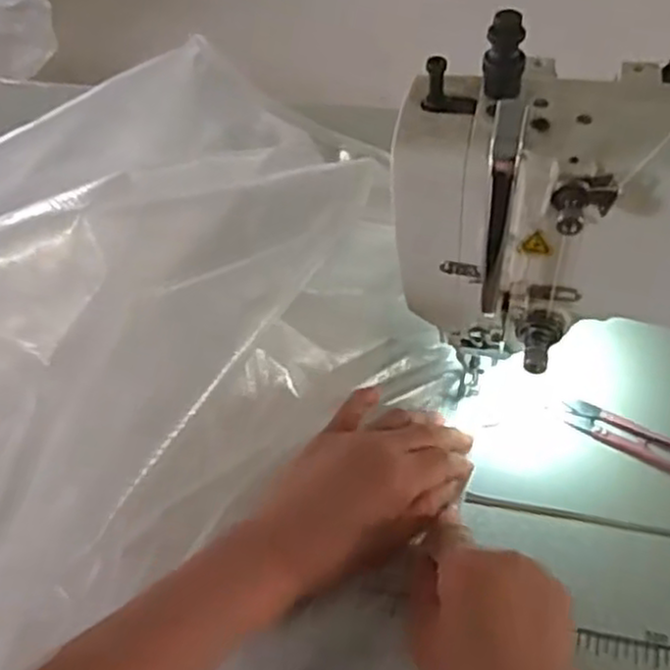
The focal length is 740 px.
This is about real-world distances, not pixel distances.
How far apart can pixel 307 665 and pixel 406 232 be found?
0.243 meters

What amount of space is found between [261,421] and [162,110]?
12.95 inches

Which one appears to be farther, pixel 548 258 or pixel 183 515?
pixel 183 515

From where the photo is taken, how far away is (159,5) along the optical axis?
2474mm

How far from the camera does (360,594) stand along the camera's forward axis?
0.416m

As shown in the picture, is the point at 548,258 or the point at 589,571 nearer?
the point at 548,258

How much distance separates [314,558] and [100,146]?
1.303 ft

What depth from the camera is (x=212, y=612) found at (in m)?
0.375

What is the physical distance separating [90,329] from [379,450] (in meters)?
0.185

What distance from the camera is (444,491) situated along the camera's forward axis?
44.2cm

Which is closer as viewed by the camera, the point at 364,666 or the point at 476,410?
the point at 364,666

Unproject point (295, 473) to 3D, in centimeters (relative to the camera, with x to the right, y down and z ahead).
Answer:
(-2.2, 7.9, 42.4)

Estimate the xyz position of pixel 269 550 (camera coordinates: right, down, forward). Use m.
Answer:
(-0.035, 0.114, 0.393)

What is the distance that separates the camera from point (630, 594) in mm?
412

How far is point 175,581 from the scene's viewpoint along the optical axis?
1.264ft

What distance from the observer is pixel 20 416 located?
40.7 centimetres

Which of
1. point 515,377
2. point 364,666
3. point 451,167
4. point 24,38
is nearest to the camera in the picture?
point 451,167

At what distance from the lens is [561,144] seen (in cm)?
32.8

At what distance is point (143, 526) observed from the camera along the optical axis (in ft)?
1.424

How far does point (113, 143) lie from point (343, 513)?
15.44 inches

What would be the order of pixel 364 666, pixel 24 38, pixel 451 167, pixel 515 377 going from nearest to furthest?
pixel 451 167
pixel 364 666
pixel 515 377
pixel 24 38

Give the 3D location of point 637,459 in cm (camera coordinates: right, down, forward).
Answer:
(19.5, 8.0, 47.1)

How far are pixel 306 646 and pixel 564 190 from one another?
0.278 m
